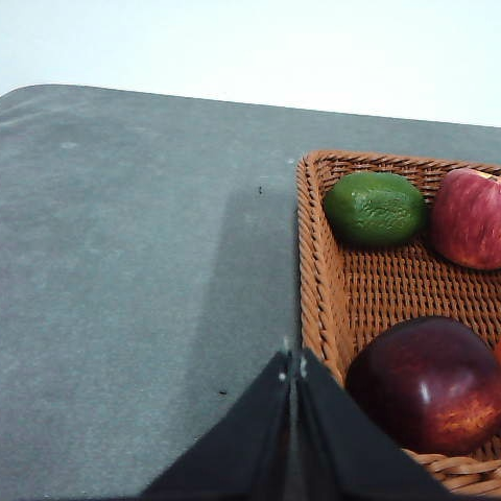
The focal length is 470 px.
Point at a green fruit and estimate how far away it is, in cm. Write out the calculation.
Location: (374, 208)
Edges: (375, 172), (375, 247)
Span in the image = 247 - 172 = 75 px
True span ≈ 5.7 cm
Distance from the camera = focal length · true span / span in the image = 470 · 5.7 / 75 = 35.7 cm
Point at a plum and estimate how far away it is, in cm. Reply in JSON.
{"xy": [425, 380], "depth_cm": 19.3}
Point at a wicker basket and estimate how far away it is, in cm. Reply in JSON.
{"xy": [318, 276], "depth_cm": 24.5}
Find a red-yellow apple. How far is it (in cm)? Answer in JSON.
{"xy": [483, 218], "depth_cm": 32.5}
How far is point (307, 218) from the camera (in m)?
0.299
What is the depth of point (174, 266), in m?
0.350
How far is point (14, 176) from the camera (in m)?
0.439
